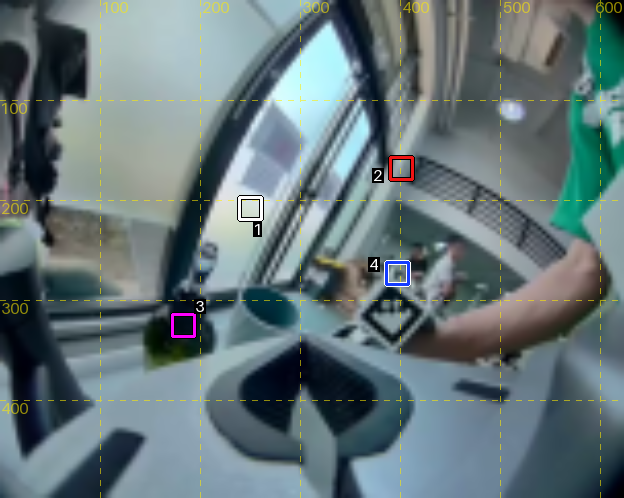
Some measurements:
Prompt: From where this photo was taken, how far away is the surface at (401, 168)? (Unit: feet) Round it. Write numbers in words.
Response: nine feet

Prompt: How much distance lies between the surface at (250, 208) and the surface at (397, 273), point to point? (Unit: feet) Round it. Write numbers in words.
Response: four feet

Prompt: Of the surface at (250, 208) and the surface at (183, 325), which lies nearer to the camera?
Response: the surface at (183, 325)

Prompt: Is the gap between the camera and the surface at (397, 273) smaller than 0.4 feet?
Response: no

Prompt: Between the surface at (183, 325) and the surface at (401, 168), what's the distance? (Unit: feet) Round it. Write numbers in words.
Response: eleven feet

